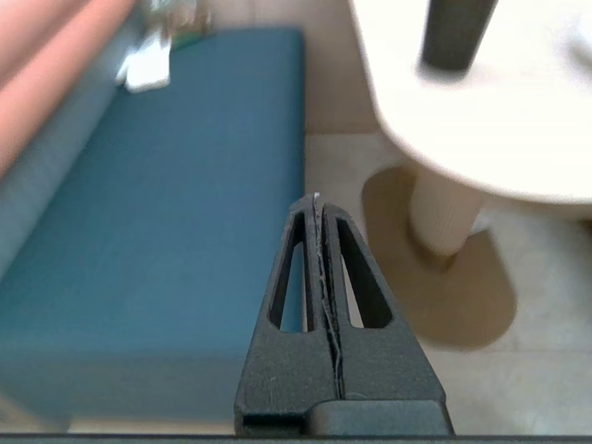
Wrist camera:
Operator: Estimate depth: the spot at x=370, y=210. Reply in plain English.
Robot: Approximately 136.7 cm.
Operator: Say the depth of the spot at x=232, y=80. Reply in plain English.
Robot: 111.6 cm or so.
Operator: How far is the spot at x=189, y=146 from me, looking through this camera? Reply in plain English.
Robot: Estimated at 93.2 cm.
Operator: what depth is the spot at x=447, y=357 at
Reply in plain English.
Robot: The spot at x=447, y=357 sits about 104.2 cm away.
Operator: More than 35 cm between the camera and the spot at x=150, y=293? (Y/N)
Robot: Y
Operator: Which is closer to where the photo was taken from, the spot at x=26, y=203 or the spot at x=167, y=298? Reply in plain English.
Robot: The spot at x=167, y=298, I think.
